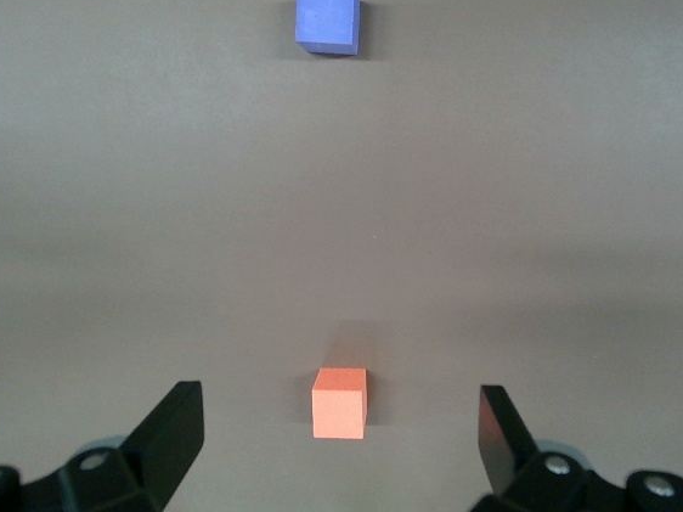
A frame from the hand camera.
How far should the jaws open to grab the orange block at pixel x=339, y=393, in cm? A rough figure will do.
6
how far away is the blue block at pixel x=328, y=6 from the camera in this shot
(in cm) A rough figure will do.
48
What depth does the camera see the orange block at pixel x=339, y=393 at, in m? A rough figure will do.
0.56
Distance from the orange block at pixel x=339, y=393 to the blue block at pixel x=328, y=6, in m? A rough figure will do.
0.43
